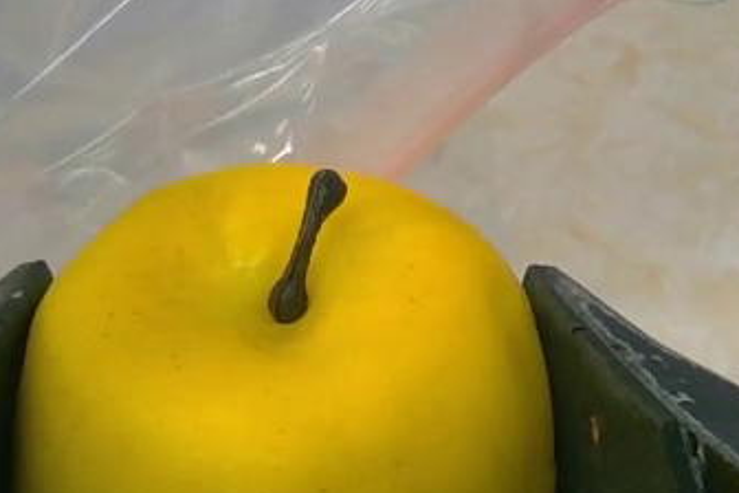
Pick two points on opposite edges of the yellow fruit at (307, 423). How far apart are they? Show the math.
True size ≈ 6.3 cm
Endpoints: (18, 423), (550, 423)
Apparent size = 550 − 18 = 532 px
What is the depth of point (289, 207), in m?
0.13
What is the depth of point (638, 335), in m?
0.12
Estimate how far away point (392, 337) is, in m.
0.11
